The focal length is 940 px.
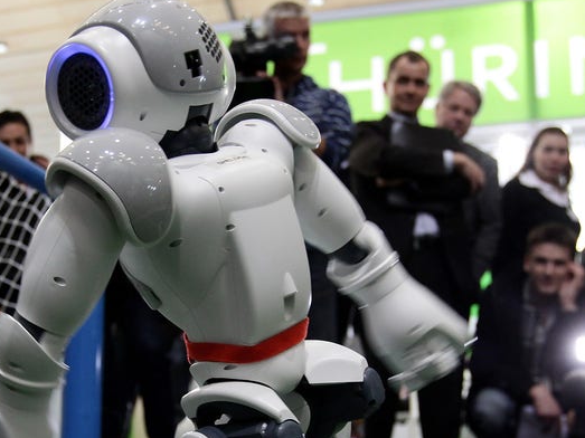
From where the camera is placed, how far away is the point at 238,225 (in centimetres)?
127

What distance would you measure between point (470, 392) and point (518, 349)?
0.29m

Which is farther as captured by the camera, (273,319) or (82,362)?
(82,362)

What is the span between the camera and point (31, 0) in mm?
9867

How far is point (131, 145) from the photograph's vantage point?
117 centimetres

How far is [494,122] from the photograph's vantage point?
18.1 feet

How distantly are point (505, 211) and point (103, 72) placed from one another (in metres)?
3.20

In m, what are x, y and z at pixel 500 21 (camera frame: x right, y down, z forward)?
(1.12, -1.08, 5.47)

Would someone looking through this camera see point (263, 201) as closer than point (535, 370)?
Yes

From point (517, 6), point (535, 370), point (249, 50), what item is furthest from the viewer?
point (517, 6)

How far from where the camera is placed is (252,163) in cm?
132

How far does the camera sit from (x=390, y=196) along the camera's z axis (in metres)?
3.69

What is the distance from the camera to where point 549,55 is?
215 inches

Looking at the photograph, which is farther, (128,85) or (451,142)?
(451,142)

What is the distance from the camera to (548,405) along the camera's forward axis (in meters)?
4.04

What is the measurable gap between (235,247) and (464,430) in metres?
6.67

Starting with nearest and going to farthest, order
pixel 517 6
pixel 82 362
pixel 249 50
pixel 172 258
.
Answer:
pixel 172 258
pixel 249 50
pixel 82 362
pixel 517 6

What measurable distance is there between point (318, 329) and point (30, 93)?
29.9ft

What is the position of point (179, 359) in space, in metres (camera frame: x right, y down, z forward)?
(-0.47, 0.58, 3.89)

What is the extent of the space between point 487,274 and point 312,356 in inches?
131

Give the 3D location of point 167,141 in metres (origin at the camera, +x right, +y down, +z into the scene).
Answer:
(-0.18, -0.11, 1.36)

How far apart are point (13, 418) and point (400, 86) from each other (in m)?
2.81

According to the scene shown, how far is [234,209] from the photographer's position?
1.27 metres
